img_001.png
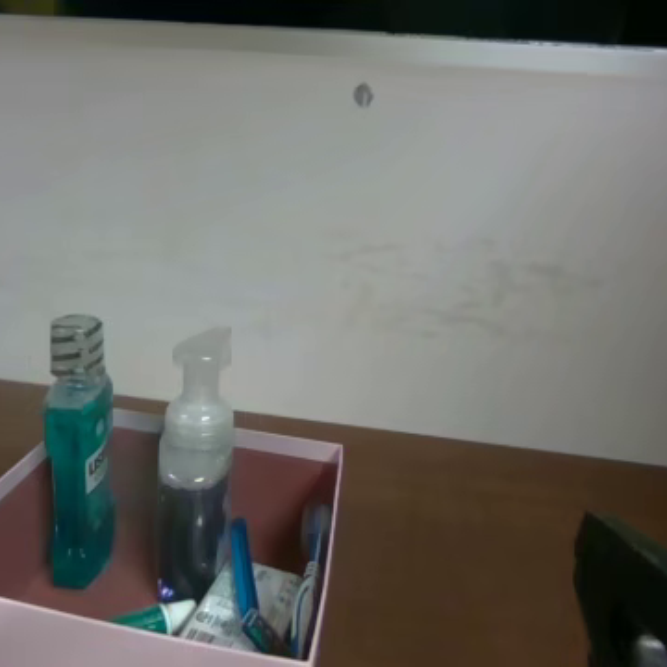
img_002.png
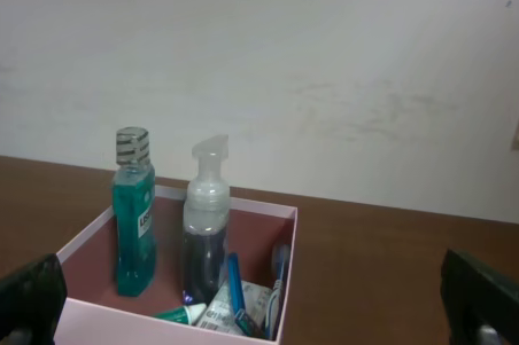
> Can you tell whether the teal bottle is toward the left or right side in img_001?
Left
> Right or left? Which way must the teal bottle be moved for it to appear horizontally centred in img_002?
Right
